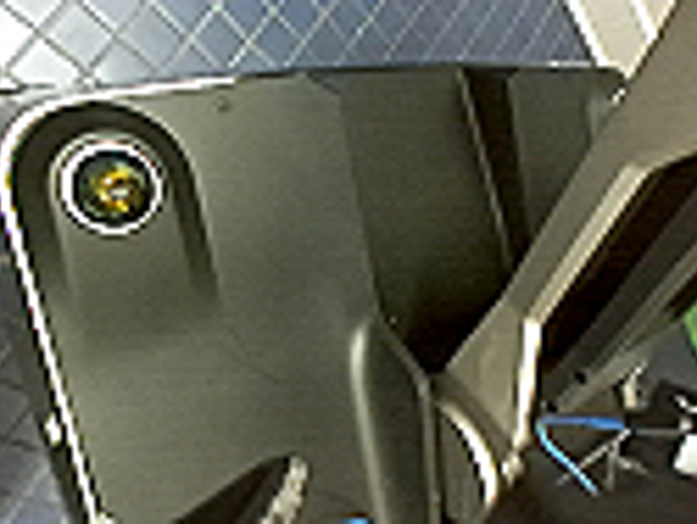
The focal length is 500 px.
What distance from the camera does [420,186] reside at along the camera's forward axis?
1.545 ft

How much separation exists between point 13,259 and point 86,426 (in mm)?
104

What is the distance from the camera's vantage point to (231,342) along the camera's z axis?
0.338 metres

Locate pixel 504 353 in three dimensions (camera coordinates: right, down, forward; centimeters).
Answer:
(10.6, 6.2, 33.5)

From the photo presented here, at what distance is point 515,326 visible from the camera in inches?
12.91

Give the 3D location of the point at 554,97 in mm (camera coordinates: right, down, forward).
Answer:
(210, -167, 509)

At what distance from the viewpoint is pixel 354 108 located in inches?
17.74

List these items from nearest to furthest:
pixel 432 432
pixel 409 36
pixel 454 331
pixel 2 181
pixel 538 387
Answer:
pixel 2 181 < pixel 538 387 < pixel 432 432 < pixel 454 331 < pixel 409 36

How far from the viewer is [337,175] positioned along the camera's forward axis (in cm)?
38.5

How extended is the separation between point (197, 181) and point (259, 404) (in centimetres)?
15.7

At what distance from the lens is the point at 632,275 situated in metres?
0.265

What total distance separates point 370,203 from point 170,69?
0.998 feet

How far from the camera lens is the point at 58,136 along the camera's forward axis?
0.932 ft

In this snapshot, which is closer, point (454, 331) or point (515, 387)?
point (515, 387)

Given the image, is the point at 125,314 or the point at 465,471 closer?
the point at 125,314

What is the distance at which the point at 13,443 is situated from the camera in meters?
0.522

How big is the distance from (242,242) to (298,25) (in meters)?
0.423

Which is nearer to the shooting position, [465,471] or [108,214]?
[108,214]

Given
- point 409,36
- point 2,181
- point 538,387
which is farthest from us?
point 409,36

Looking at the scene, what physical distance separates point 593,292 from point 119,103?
1.110ft

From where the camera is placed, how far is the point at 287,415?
359 millimetres

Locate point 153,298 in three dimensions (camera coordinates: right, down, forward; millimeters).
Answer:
(-121, 23, 311)

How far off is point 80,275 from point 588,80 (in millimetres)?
521
